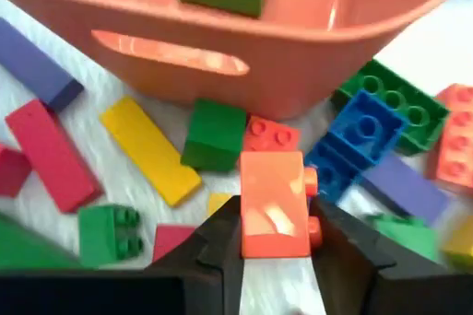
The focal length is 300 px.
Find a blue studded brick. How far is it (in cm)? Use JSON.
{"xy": [357, 142], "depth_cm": 16.4}
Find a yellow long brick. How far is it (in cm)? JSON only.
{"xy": [149, 149], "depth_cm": 18.5}
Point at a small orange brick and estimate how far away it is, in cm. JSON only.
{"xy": [274, 203], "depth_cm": 8.9}
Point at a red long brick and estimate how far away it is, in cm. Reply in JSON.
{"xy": [51, 153], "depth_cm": 18.5}
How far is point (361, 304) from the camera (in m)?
0.067
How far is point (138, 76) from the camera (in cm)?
16.0
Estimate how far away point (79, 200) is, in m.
0.179
